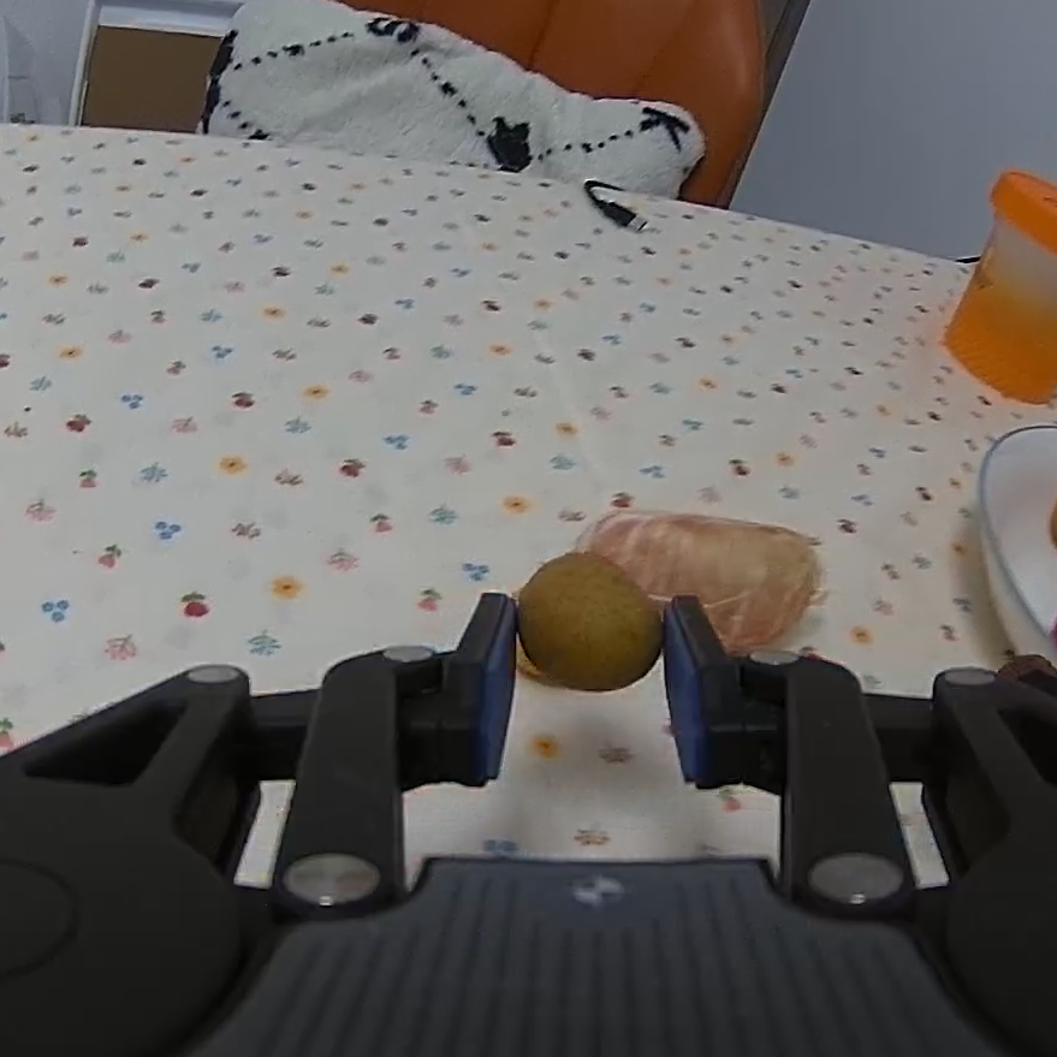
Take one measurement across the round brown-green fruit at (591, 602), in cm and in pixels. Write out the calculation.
True size ≈ 2.4 cm
Opposite edges: (591, 552), (591, 692)
Size in pixels = 692 − 552 = 140 px
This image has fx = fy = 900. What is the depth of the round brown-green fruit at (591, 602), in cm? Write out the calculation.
Distance = focal length × true size ÷ size in pixels = 900 × 2.4 ÷ 140 = 15.4 cm
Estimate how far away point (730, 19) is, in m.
0.822
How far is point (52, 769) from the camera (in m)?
0.072
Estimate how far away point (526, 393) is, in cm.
32.7
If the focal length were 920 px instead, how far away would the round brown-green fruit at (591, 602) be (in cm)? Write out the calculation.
Distance = focal length × true size ÷ size in pixels = 920 × 2.4 ÷ 140 = 15.8 cm
